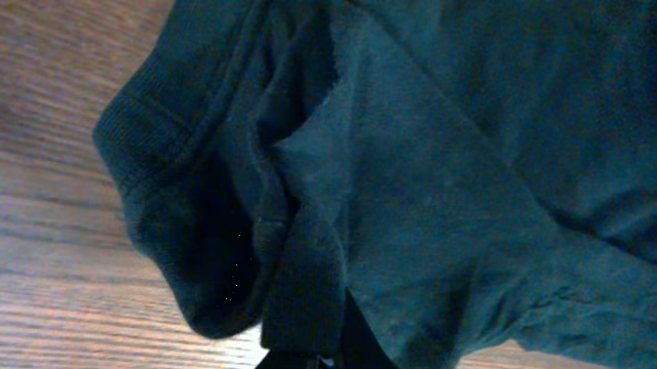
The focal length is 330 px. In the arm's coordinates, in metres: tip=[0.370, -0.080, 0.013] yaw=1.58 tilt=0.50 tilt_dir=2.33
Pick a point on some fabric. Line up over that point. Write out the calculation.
Fabric: pixel (441, 154)
Going straight down, the gripper lands at: (305, 276)
Gap right in the image ≈ 0.047 m
Gap up in the image ≈ 0.042 m
Image right, in the arm's axes = (cos(yaw), sin(yaw)) = (cos(1.58), sin(1.58)) = (-0.009, 1.000)
Image up, in the arm's axes = (-sin(yaw), cos(yaw)) = (-1.000, -0.009)
Move = gap right × image right + gap up × image up = 0.047 × (-0.009, 1.000) + 0.042 × (-1.000, -0.009) = (-0.042, 0.047) m
New position = tip + move = (0.370, -0.080) + (-0.042, 0.047) = (0.328, -0.033) m
Length of the move = √((-0.042)² + 0.047²) = 0.063 m
Lined up before the move (within 0.02 m)? 0.063 ≥ 0.02, so no
